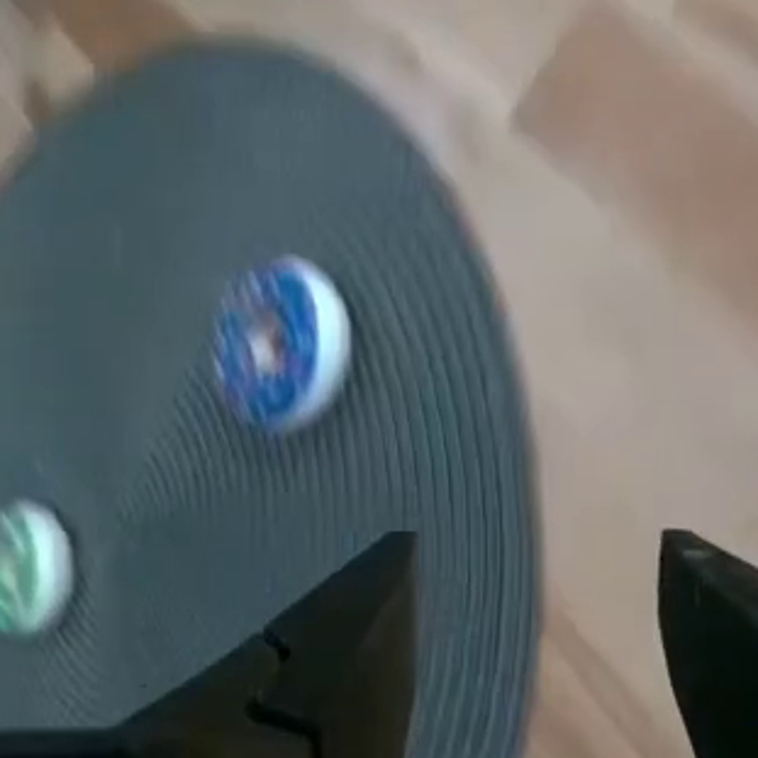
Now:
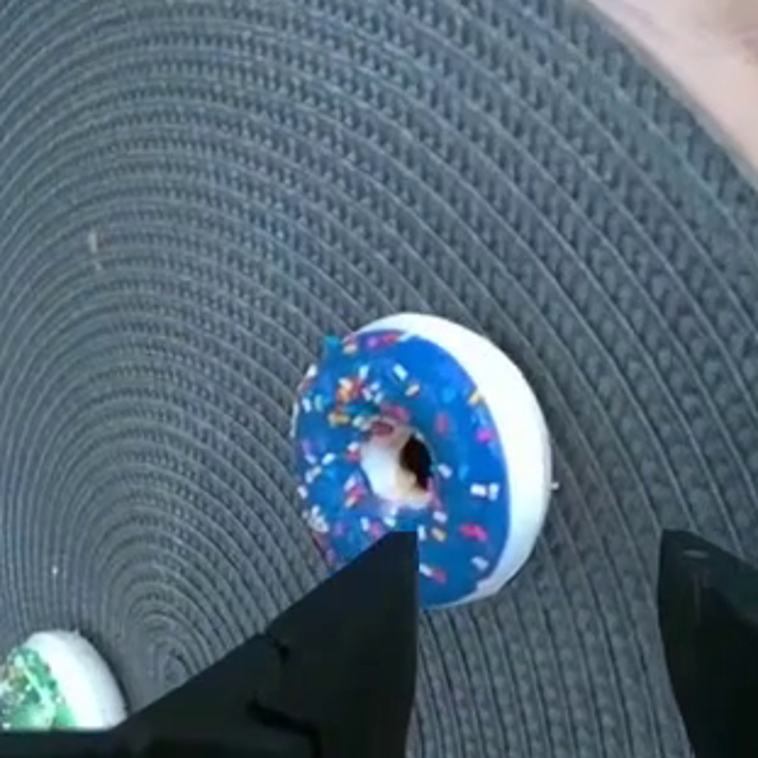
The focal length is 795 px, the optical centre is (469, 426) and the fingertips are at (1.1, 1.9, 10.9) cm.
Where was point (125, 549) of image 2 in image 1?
[95, 441]
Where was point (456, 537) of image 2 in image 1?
[288, 377]
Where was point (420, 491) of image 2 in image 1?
[276, 361]
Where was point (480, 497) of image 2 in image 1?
[303, 352]
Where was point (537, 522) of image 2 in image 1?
[339, 372]
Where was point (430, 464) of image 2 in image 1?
[283, 340]
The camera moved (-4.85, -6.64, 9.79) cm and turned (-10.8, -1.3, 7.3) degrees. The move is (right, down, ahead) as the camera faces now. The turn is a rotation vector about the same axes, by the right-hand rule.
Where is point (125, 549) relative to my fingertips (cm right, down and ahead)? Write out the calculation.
Match in image 1: (95, 441)
Lens distortion: small
With the camera's turn undone = (95, 441) rotated by (10.8, 1.3, -7.3) degrees = (109, 338)
Parallax in y = 338 - 549 = -211 px
Pixels from centre = 338 - 426 = -88 px
Depth = (focal length × move down - pixels from centre × move ahead) / parallax = (795 × (-6.64) - (-88) × 9.79) / (-211) = (-5278.8 - (-861.52)) / (-211) = -4417.28 / (-211) = 20.9 cm
Right of the camera = (x - centre x) × depth / focal length = (125 - 469) × 20.9 / 795 = -9.0 cm
Down from the camera = (y - centre y) × depth / focal length = (549 - 426) × 20.9 / 795 = 3.2 cm
Offset = (right, down, depth) - fingertips = (-9.0, 3.2, 20.9) - (1.1, 1.9, 10.9) = (-10.1, 1.3, 10.0) cm
Is that point where the fingertips would close? no
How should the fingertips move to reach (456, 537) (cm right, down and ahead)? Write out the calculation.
Match in image 1: (288, 377)
Lens distortion: small
With the camera's turn undone = (288, 377) rotated by (10.8, 1.3, -7.3) degrees = (288, 247)
Parallax in y = 247 - 537 = -290 px
Pixels from centre = 247 - 426 = -179 px
Depth = (focal length × move down - pixels from centre × move ahead) / parallax = (795 × (-6.64) - (-179) × 9.79) / (-290) = (-5278.8 - (-1752.41)) / (-290) = -3526.39 / (-290) = 12.2 cm
Right of the camera = (x - centre x) × depth / focal length = (456 - 469) × 12.2 / 795 = -0.2 cm
Down from the camera = (y - centre y) × depth / focal length = (537 - 426) × 12.2 / 795 = 1.7 cm
Offset = (right, down, depth) - fingertips = (-0.2, 1.7, 12.2) - (1.1, 1.9, 10.9) = (-1.3, -0.2, 1.3) cm
Is that point where the fingertips would close? maybe
